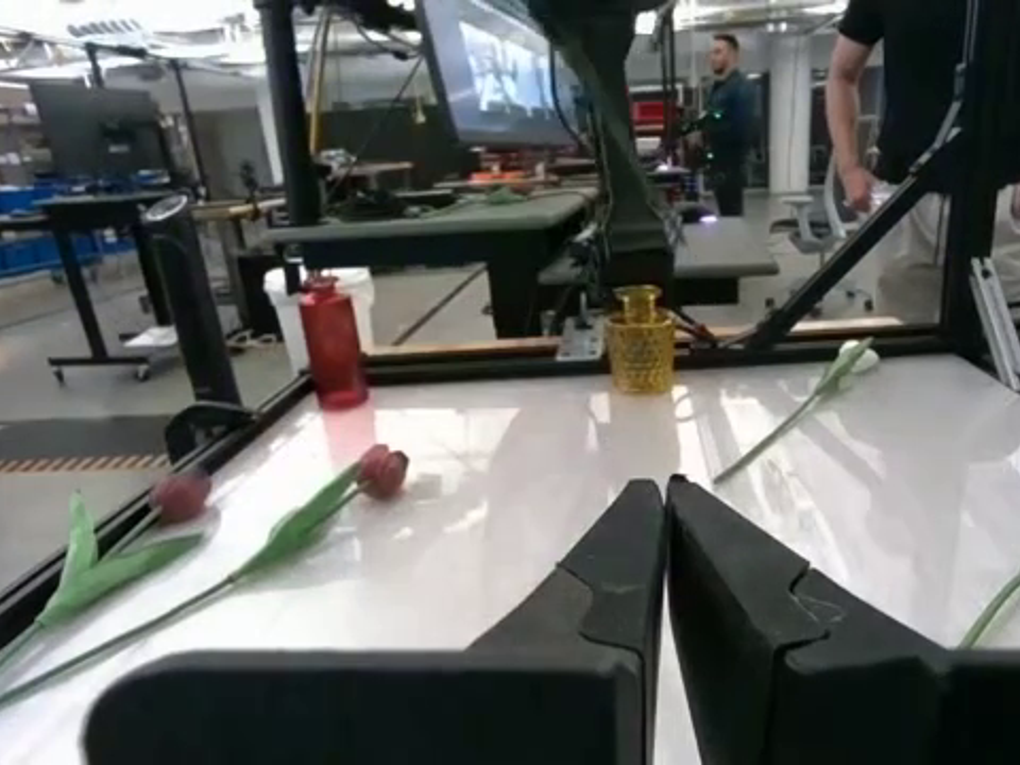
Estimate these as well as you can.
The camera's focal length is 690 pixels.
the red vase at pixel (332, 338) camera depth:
0.685 m
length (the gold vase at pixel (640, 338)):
0.095 m
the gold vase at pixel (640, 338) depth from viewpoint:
0.586 m
